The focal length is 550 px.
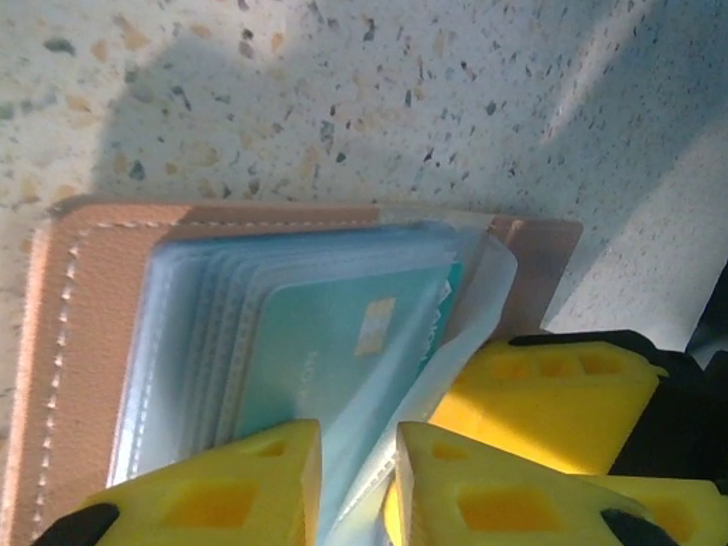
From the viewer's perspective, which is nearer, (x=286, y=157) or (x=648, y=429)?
(x=286, y=157)

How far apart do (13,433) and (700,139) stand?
0.317 m

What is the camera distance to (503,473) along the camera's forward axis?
0.072 meters

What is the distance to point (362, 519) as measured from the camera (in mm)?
130

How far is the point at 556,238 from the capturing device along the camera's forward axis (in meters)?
0.169

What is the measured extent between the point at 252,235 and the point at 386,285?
1.07 inches

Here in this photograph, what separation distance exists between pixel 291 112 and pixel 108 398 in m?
0.049

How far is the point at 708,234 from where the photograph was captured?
0.416m

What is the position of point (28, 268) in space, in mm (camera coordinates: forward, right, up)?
(64, -40, 1)

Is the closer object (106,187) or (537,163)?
(106,187)

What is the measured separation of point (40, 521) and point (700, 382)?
14.6 centimetres

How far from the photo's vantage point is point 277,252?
0.076 metres

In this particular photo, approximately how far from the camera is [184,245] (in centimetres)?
7.0

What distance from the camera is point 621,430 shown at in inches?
5.62

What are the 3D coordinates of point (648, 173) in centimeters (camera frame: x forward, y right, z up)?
(23.7, 12.2, 4.3)

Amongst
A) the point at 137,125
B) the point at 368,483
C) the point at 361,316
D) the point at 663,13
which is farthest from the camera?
the point at 663,13

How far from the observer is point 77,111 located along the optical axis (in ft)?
0.201

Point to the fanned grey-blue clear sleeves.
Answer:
[190,335]
